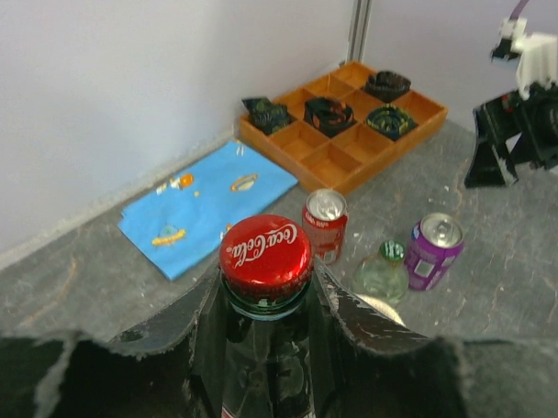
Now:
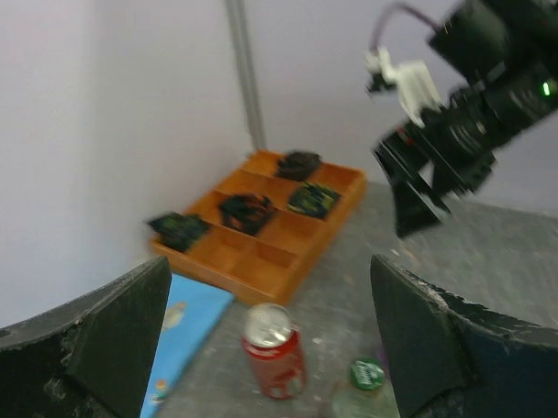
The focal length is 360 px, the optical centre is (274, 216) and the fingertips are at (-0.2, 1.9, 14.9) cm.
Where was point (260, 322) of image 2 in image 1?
[320, 200]
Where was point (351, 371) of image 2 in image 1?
[383, 246]
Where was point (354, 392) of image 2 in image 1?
[378, 263]
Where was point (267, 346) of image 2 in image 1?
[322, 218]
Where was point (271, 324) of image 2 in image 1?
[329, 204]
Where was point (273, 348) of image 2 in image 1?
[326, 221]
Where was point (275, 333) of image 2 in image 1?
[330, 211]
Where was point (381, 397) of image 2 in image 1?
[396, 271]
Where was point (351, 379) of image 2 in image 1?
[380, 251]
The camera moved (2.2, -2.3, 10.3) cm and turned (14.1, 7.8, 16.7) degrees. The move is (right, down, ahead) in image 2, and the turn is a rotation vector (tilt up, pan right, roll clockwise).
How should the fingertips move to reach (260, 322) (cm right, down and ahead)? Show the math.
Match in image 1: (320, 200)
Lens distortion: small
Corrected for the turn = (320, 200) rotated by (-14.1, -7.8, -16.7) degrees = (278, 283)
Disparity in y = 283 - 322 = -39 px
Pixels from centre = 283 - 216 = 67 px
Depth = (focal length × move down - pixels from centre × move ahead) / disparity = (360 × (-2.3) - 67 × 10.3) / (-39) = (-828 - 690.1) / (-39) = -1518.1 / (-39) = 38.9 cm
Right of the camera = (x - centre x) × depth / focal length = (260 - 274) × 38.9 / 360 = -1.5 cm
Down from the camera = (y - centre y) × depth / focal length = (322 - 216) × 38.9 / 360 = 11.5 cm
Offset = (right, down, depth) - fingertips = (-1.5, 11.5, 38.9) - (-0.2, 1.9, 14.9) = (-1.3, 9.6, 24.0) cm
Would the fingertips close on that exact spot? no
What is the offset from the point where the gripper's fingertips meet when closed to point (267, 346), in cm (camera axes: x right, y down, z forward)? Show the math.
Match in image 1: (322, 218)
Lens distortion: small
Corrected for the turn = (322, 218) rotated by (-14.1, -7.8, -16.7) degrees = (285, 300)
Disparity in y = 300 - 346 = -46 px
Pixels from centre = 300 - 216 = 84 px
Depth = (focal length × move down - pixels from centre × move ahead) / disparity = (360 × (-2.3) - 84 × 10.3) / (-46) = (-828 - 865.2) / (-46) = -1693.2 / (-46) = 36.8 cm
Right of the camera = (x - centre x) × depth / focal length = (267 - 274) × 36.8 / 360 = -0.7 cm
Down from the camera = (y - centre y) × depth / focal length = (346 - 216) × 36.8 / 360 = 13.3 cm
Offset = (right, down, depth) - fingertips = (-0.7, 13.3, 36.8) - (-0.2, 1.9, 14.9) = (-0.5, 11.4, 21.9) cm
Would the fingertips close on that exact spot? no
